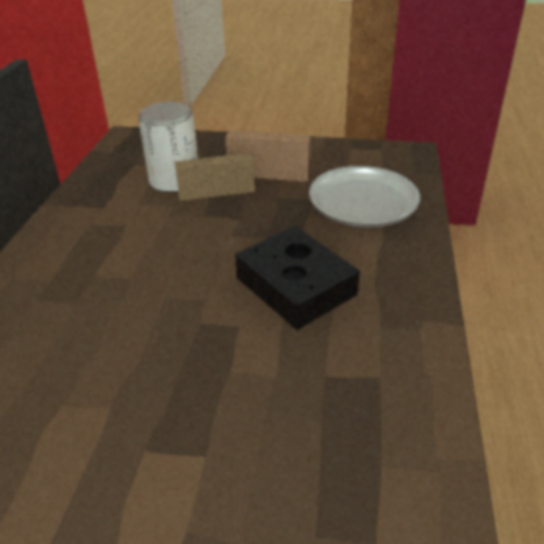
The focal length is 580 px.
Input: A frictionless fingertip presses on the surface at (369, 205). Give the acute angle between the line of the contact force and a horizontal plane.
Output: 90 deg
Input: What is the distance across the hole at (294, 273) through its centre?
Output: 2.6 centimetres
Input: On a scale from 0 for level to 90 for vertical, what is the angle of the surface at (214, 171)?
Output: 89 deg
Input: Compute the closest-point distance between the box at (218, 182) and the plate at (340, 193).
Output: 8.1 centimetres
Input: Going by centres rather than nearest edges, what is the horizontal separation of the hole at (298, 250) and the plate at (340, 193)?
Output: 17.8 centimetres
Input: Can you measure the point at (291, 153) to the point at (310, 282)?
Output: 27.3 centimetres
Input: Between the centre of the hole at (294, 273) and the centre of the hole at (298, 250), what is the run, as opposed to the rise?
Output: 4.0 centimetres
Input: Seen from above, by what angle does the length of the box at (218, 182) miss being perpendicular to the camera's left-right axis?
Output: 80 deg
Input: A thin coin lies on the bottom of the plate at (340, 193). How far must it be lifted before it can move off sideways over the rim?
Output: 1.4 centimetres
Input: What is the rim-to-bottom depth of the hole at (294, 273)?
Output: 0.7 centimetres
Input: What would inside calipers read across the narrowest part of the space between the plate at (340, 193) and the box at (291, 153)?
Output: 2.2 centimetres
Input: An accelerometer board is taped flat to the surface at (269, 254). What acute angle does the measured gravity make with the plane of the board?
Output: 90 deg
